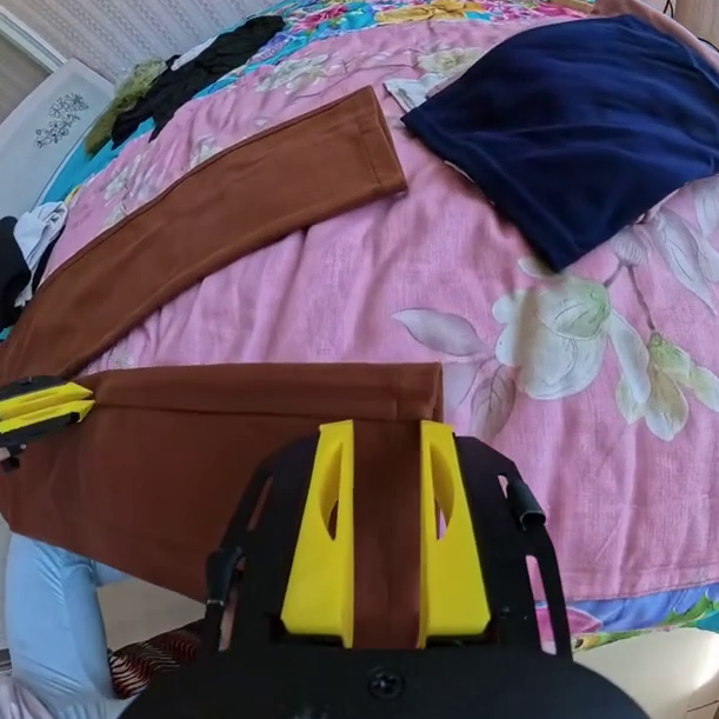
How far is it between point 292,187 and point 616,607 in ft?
1.420

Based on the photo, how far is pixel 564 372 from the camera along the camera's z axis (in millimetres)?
178

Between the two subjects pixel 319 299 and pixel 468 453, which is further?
pixel 319 299

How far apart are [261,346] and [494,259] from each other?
7.26 inches

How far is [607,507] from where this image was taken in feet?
0.481

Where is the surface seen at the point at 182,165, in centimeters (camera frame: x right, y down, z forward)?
(-28.9, -33.0, 46.6)

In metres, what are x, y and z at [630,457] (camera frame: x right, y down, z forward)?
(0.162, 0.051, 0.150)

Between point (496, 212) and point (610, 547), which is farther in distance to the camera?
point (496, 212)

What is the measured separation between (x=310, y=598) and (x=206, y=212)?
16.27 inches

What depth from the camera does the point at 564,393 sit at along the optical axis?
174mm

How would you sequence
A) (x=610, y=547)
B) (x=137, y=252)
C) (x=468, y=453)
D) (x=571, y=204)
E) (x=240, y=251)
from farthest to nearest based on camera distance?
(x=137, y=252), (x=240, y=251), (x=571, y=204), (x=610, y=547), (x=468, y=453)

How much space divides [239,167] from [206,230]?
3.98 inches

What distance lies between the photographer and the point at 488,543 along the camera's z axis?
6.5 cm

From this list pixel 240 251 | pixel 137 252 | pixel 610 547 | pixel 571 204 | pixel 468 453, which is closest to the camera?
pixel 468 453

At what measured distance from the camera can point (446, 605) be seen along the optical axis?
0.052 meters

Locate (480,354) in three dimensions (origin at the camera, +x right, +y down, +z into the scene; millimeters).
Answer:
(76, -5, 202)

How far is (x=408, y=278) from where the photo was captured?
0.235 metres

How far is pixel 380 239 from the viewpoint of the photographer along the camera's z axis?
0.254m

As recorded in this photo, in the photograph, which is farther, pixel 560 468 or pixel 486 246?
pixel 486 246

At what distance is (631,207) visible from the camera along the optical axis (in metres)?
0.175

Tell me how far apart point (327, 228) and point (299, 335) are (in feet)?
0.323

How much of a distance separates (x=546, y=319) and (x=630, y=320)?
0.198ft

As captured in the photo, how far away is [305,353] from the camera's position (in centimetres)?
23.8
